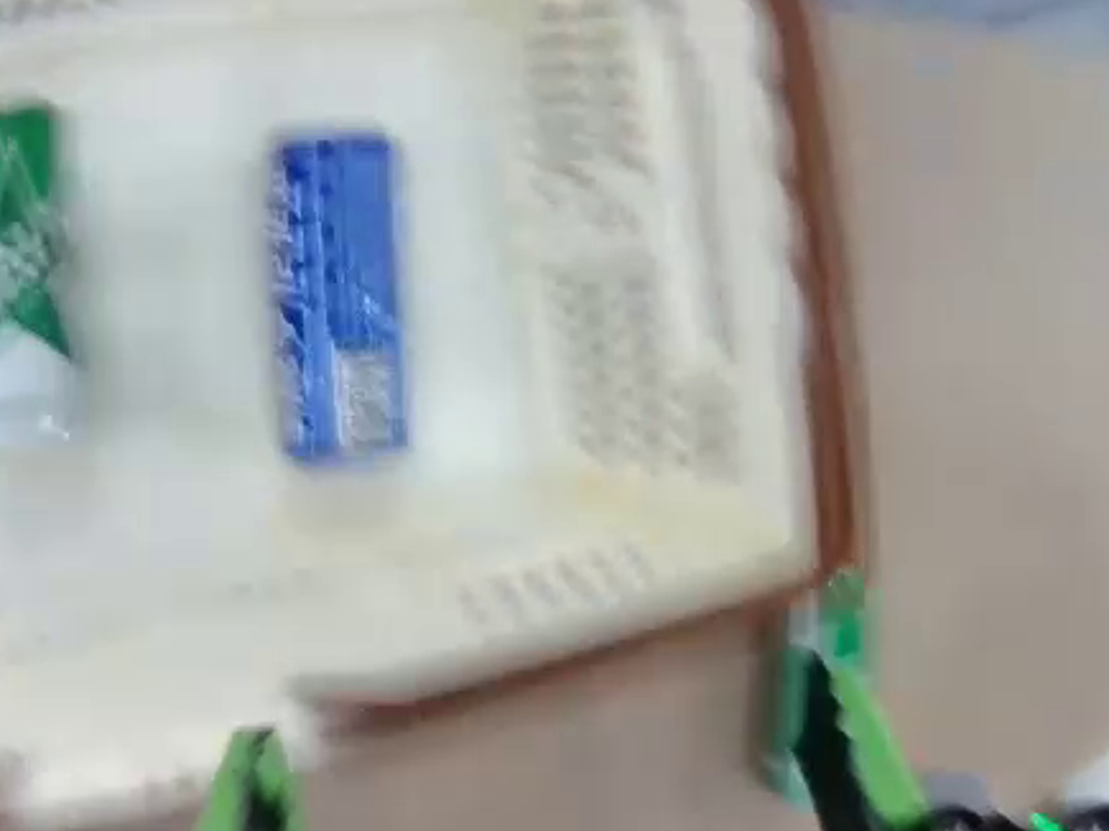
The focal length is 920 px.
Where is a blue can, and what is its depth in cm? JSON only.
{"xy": [335, 294], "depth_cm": 36.2}
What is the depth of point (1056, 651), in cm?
60.9
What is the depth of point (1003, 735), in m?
0.594
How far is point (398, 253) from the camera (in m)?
0.371
